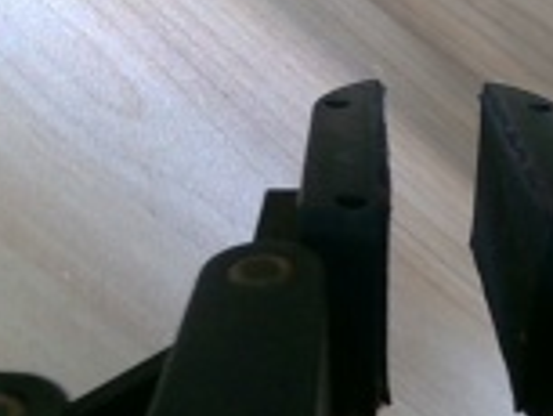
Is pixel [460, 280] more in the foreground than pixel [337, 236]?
No.
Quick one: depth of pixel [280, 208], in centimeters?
8.9
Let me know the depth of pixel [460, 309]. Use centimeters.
16.9
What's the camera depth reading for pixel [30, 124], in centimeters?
17.5
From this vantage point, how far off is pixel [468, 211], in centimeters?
16.3
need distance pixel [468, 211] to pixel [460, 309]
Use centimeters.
2.2
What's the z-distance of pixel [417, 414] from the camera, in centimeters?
17.8
